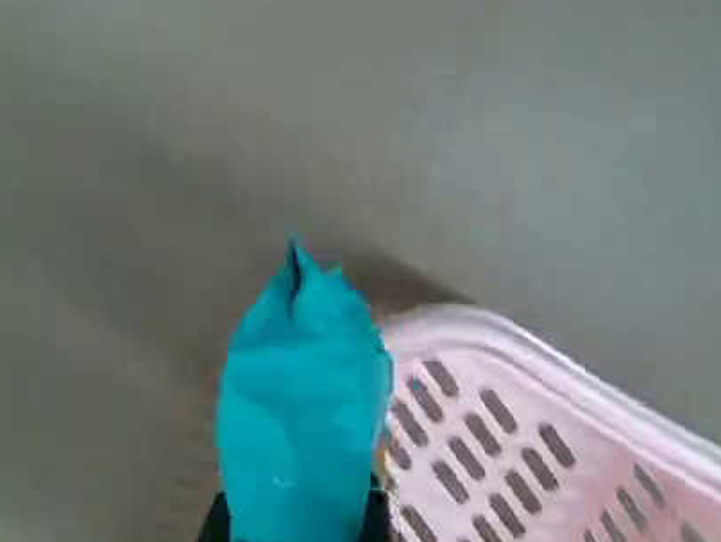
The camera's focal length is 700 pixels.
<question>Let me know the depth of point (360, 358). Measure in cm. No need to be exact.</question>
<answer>13 centimetres</answer>
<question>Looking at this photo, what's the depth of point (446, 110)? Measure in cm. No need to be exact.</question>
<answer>40 centimetres</answer>
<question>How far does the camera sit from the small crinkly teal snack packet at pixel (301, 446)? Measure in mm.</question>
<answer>126 millimetres</answer>
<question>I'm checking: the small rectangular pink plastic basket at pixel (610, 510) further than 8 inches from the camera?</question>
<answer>yes</answer>
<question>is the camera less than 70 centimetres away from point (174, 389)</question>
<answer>yes</answer>
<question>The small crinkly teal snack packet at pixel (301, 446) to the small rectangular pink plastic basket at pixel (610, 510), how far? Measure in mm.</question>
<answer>327 millimetres</answer>
